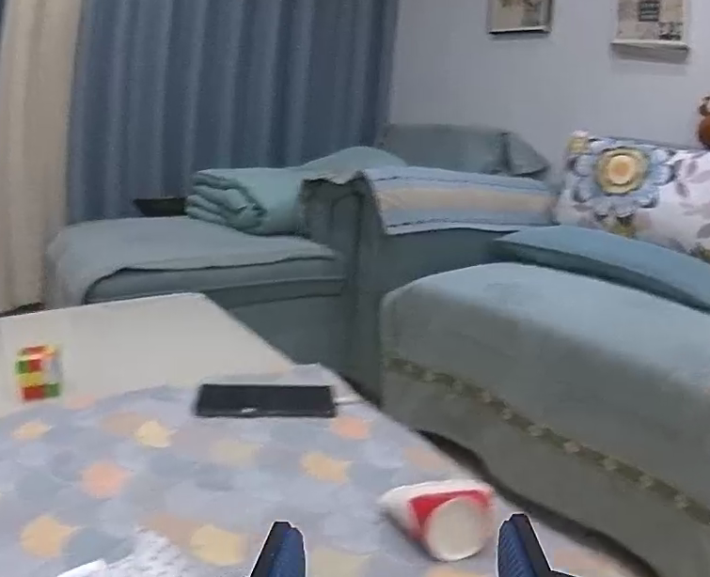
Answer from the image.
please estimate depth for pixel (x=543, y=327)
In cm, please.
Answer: 107.7 cm
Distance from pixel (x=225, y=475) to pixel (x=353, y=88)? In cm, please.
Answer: 247.6 cm
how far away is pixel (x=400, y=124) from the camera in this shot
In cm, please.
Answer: 262.1 cm
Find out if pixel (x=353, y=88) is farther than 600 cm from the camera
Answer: Nope
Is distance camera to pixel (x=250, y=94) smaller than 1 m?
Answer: Nope
